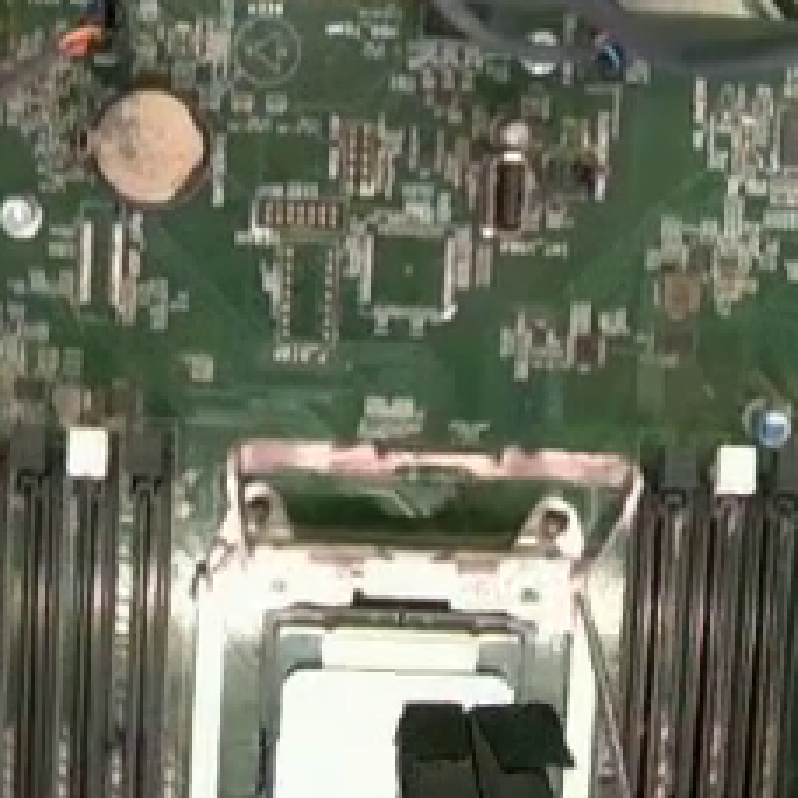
To correct an aim that landed on the round coin battery @ (141, 141) when the cpu was the target, which way in the image should it move, left or right? right
Which way should the gripper drift, left or right, to bump into the round coin battery @ (141, 141)? left
If the photo is trimmed a little at a time from the bottom, which of the cpu or the round coin battery @ (141, 141) gets cut off first? the cpu
Reading the photo row by row from the bottom, which of the cpu or the round coin battery @ (141, 141) would you reach first? the cpu
